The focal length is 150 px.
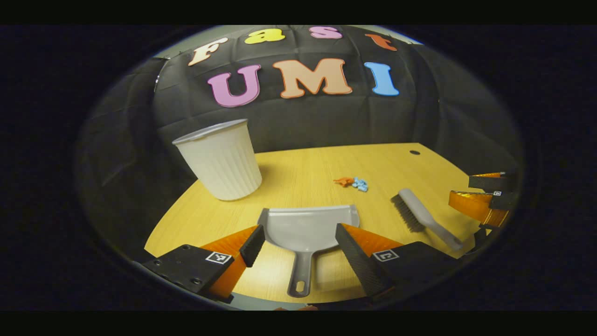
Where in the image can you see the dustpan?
(308,227)

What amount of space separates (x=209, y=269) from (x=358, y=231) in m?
0.114

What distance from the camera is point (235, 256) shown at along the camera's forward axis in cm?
7.4

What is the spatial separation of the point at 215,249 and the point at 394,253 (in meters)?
0.116

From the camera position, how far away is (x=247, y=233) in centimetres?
11.2

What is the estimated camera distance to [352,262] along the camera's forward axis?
3.36 inches

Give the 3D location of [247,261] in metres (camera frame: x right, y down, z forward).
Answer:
(-0.037, 0.076, 0.087)

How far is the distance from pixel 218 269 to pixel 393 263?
93 millimetres

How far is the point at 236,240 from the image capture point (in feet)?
0.322

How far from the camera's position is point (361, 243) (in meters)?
0.090

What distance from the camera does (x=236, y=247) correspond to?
87mm

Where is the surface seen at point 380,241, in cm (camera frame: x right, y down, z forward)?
(6.1, 6.0, 8.7)

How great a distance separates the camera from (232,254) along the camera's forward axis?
77 mm

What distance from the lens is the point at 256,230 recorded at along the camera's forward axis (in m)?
0.120
